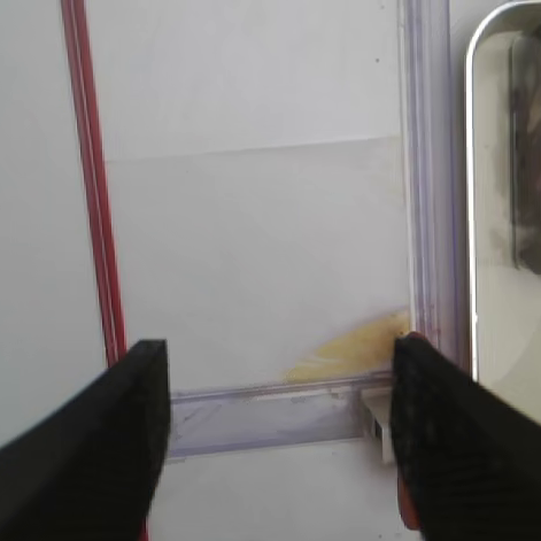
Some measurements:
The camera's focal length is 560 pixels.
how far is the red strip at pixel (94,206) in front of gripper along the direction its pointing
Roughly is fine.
The forward distance from the fingertips along the approach axis to the red strip at pixel (94,206) is 17 centimeters.
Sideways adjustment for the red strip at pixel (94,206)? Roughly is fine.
The off-center distance of the red strip at pixel (94,206) from the gripper centerline is 9 centimeters left.
